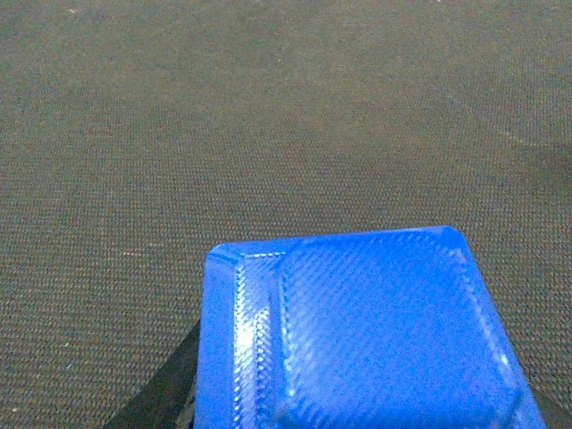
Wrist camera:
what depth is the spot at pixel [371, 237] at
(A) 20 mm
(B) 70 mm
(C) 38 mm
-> B
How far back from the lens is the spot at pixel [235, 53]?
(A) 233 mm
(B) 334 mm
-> A
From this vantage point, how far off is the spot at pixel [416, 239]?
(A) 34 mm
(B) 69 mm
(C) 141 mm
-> B
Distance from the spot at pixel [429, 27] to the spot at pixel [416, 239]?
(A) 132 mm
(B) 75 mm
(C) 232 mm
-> C
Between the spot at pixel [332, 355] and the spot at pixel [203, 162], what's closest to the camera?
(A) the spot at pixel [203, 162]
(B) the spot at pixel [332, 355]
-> B
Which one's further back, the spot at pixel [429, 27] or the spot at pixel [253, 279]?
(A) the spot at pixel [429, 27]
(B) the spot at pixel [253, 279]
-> A
